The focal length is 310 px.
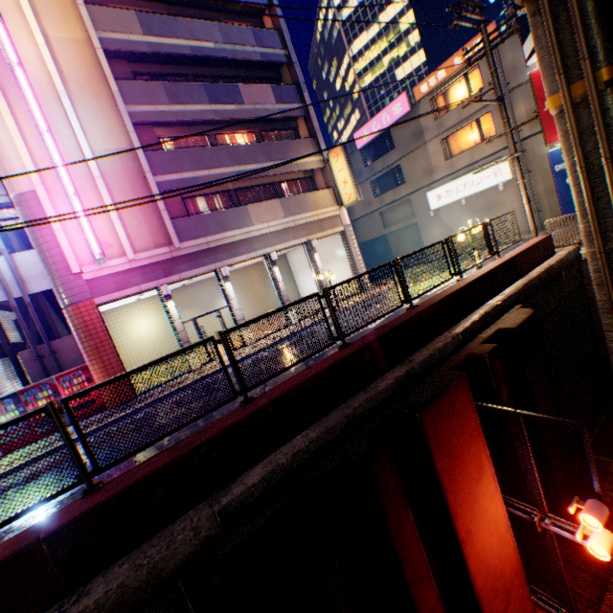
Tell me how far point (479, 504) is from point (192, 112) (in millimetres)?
18418

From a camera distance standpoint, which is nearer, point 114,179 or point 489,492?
point 489,492

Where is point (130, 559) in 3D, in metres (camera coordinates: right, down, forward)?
(-2.11, 3.05, 3.69)

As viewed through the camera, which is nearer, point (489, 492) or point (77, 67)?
point (489, 492)

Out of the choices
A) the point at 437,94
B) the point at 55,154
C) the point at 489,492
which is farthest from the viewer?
the point at 437,94

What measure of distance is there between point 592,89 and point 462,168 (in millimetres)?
15405

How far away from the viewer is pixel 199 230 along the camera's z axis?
48.4ft

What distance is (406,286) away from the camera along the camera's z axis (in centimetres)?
749

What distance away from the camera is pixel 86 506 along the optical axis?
3.70 m

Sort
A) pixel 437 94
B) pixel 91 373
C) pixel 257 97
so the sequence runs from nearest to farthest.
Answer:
1. pixel 91 373
2. pixel 257 97
3. pixel 437 94

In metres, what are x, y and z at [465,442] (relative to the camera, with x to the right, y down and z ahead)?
(3.03, 2.61, 5.86)

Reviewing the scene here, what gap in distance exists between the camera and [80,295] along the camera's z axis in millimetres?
12250

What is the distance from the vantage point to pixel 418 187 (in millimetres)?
25594

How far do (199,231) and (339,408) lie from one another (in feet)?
39.8

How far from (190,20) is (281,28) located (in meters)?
5.51

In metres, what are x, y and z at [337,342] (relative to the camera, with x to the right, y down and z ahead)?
(1.17, 1.35, 11.52)

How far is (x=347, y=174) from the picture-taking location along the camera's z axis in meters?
17.8

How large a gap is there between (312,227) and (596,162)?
1253cm

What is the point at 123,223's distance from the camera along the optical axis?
13227 mm

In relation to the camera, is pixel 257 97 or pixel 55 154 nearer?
pixel 55 154

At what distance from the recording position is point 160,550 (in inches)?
145

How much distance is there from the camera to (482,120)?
2086 cm

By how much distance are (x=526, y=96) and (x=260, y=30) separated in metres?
16.1
